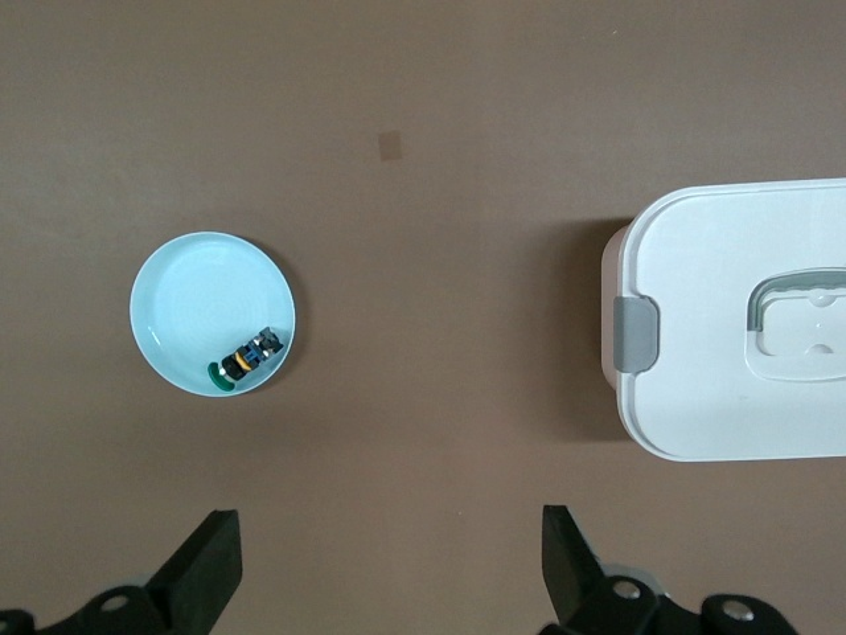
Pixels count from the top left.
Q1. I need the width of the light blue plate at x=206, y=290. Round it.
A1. Approximately 0.18 meters.

